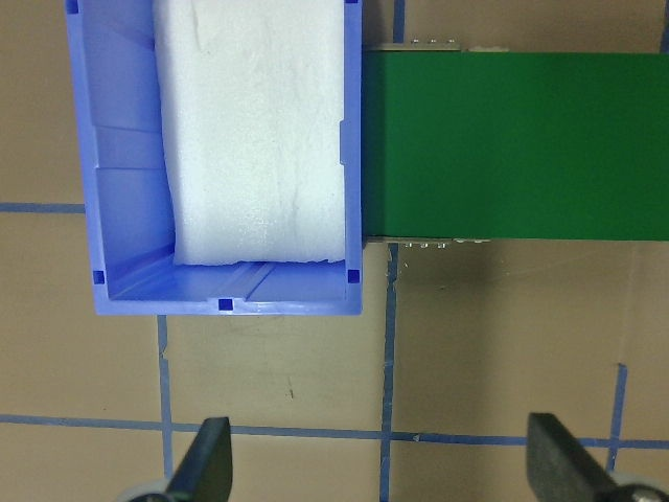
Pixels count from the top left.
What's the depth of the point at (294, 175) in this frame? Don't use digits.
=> Forty-four centimetres
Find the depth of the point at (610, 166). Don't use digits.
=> Thirty-nine centimetres
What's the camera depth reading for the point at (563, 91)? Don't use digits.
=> Thirty-nine centimetres
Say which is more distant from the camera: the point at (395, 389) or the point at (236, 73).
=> The point at (395, 389)
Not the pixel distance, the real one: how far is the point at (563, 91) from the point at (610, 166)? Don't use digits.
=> Seven centimetres
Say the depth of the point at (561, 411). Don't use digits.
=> Fifty-one centimetres
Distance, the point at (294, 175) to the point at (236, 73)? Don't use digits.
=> Ten centimetres
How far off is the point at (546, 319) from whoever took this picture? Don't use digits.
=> Forty-nine centimetres
